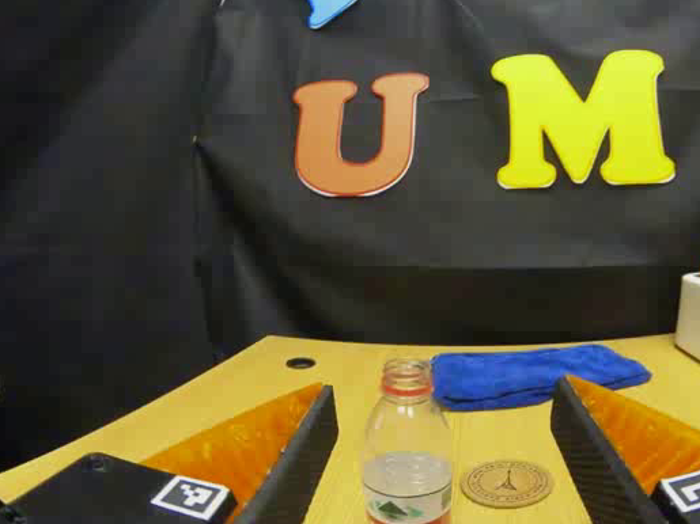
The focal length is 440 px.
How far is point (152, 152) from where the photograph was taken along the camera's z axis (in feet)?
2.769

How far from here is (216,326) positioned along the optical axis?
0.960 metres

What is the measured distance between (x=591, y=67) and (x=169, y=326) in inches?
40.64

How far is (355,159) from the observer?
2.695 ft

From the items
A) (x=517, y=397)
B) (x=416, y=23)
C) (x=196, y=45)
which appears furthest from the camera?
(x=196, y=45)

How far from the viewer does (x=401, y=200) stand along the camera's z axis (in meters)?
0.784

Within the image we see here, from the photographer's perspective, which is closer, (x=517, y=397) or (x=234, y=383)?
(x=517, y=397)

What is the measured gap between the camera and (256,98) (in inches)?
35.73

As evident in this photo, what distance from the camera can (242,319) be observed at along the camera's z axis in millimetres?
961

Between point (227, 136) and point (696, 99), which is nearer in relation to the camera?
point (696, 99)

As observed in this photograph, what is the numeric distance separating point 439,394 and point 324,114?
642 mm

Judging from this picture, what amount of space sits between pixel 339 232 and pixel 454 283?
0.804ft

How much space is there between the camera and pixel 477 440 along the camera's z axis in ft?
1.425

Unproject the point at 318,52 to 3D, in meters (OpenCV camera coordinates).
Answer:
(-0.092, -0.523, 0.867)

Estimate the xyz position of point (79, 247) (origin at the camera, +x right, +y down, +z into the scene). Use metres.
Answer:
(-0.542, -0.011, 0.742)

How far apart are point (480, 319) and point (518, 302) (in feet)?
0.259

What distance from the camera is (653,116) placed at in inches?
23.07

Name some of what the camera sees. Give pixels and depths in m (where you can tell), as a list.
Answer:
- coaster (506, 483): 0.339 m
- blue cloth (526, 373): 0.568 m
- water bottle (408, 473)
